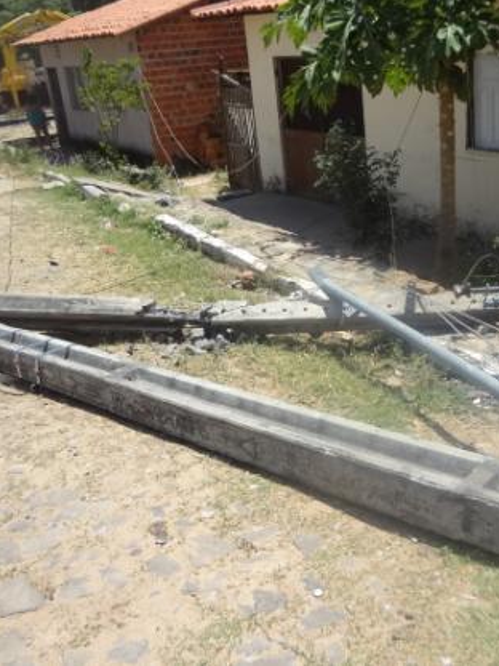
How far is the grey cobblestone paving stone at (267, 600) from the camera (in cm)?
327.7
